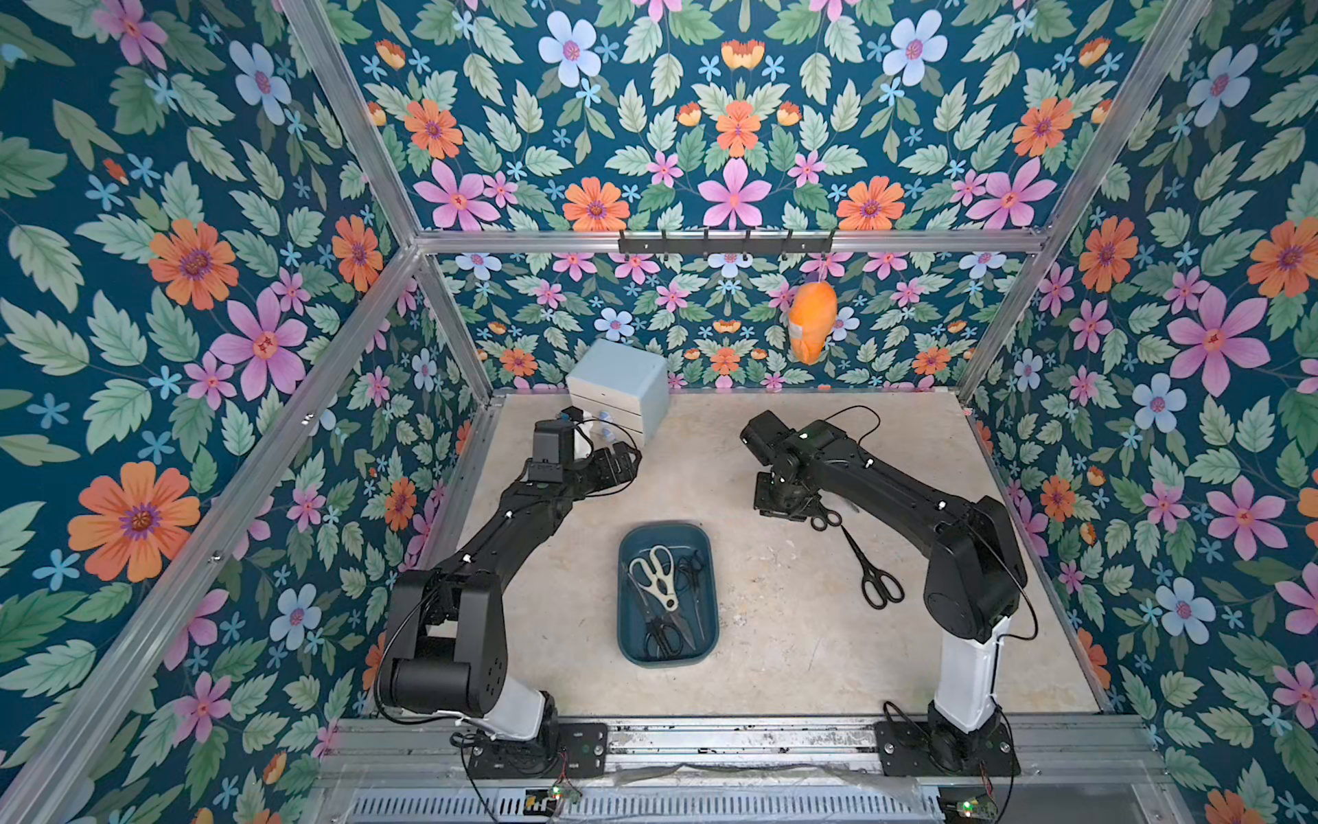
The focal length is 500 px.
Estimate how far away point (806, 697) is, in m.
0.809
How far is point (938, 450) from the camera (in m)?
1.123
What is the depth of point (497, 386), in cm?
126.6
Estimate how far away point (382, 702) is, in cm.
44.8
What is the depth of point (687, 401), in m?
1.216
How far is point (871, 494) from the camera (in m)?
0.581
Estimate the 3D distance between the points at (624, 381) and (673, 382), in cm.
23.1
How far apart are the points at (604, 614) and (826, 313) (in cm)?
70.2
